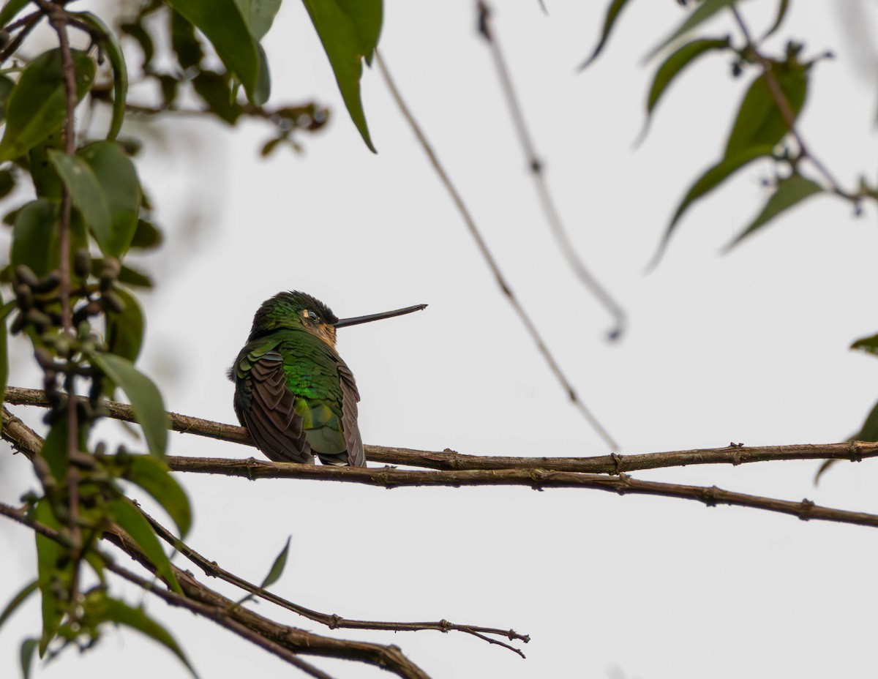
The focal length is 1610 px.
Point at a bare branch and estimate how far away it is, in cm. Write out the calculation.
Location: (491, 258)
Endpoints: (374, 55), (610, 448)
Size in pixels = √((610 - 374)² + (448 - 55)²) = 458 px
Real size ≈ 13.0 cm
Depth = focal length × real size / size in pixels = 1610 × 13.0 / 458 = 45.7 cm
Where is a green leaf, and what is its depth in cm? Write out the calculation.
Location: (115, 65)
Endpoints: (96, 15), (115, 140)
Size in pixels = √((115 - 96)² + (140 - 15)²) = 126 px
Real size ≈ 3.8 cm
Depth = focal length × real size / size in pixels = 1610 × 3.8 / 126 = 48.6 cm
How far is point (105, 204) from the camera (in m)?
0.46
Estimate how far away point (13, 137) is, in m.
0.49
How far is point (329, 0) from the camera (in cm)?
51.5
